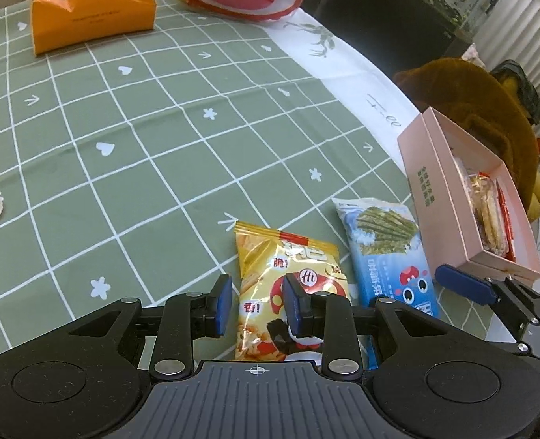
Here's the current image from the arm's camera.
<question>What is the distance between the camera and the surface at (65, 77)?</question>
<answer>about 21.6 centimetres</answer>
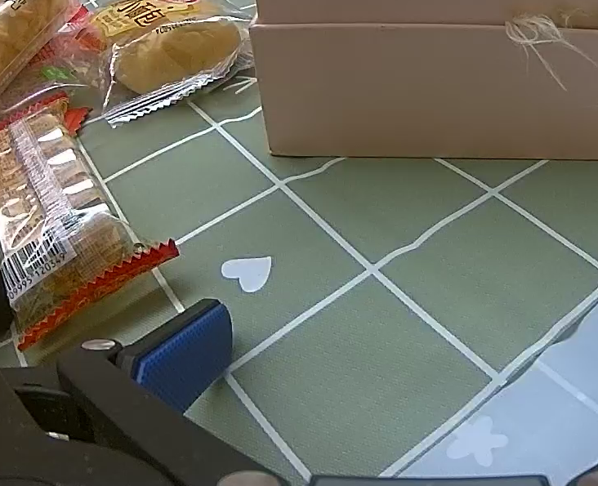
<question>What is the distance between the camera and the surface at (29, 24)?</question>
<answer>about 25.4 centimetres</answer>
